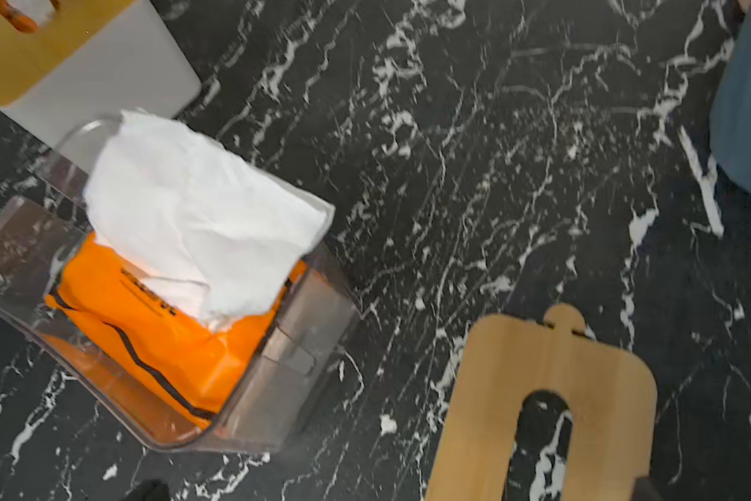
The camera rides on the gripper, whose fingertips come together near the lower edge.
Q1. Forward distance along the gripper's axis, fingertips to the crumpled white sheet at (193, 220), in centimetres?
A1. about 15.6 cm

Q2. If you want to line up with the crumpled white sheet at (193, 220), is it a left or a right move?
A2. left

